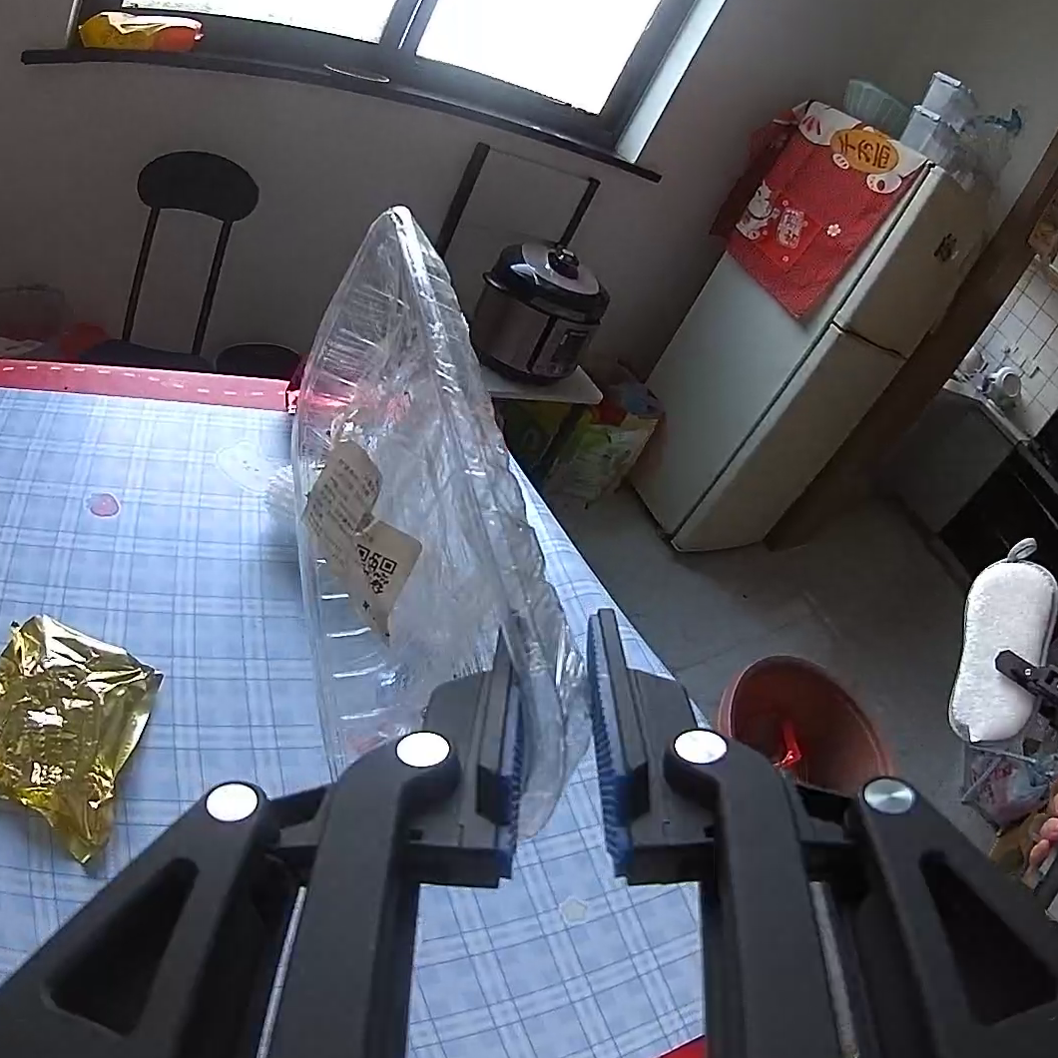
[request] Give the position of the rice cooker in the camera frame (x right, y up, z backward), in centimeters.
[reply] -3.2, 36.3, -124.8
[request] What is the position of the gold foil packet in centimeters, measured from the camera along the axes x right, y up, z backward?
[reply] -29.0, -14.0, -24.9
